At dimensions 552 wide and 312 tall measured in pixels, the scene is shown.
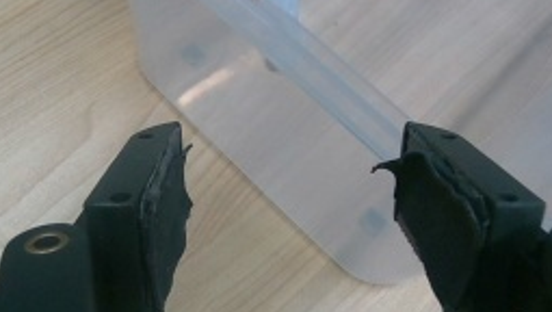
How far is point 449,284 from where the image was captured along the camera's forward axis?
88 millimetres

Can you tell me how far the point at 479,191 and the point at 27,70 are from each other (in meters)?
0.21

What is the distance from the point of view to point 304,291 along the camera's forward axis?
19.7 cm

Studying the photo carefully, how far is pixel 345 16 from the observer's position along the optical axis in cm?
26.4

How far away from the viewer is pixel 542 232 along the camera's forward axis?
0.08m

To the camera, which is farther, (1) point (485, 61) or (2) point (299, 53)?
(1) point (485, 61)

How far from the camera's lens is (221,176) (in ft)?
0.69

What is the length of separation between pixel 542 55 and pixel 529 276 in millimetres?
246

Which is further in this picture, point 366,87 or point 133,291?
point 366,87

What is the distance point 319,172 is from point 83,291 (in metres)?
0.16

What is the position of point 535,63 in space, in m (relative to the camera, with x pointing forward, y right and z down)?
(0.277, 0.150, -0.053)

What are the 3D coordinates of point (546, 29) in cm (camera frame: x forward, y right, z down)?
(29.0, 16.4, -7.7)

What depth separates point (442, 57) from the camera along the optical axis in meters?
0.27

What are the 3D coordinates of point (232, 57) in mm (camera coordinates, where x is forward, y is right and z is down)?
(167, -16, -35)

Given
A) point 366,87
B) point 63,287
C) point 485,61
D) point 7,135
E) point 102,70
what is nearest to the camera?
point 63,287

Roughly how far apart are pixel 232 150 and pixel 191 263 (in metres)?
0.05

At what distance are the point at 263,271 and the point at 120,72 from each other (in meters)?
0.12

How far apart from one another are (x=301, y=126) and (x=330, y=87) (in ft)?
0.34

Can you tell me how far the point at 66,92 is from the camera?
0.706 ft

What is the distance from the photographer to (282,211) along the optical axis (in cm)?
21.0

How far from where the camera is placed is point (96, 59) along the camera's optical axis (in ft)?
0.74

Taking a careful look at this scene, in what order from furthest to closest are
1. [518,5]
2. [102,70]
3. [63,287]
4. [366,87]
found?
[518,5] → [102,70] → [366,87] → [63,287]
